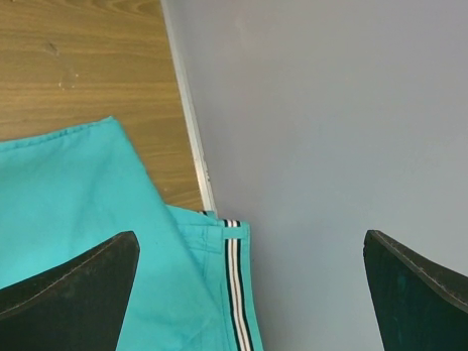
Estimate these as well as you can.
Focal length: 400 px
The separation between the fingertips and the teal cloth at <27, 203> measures twenty-six centimetres.
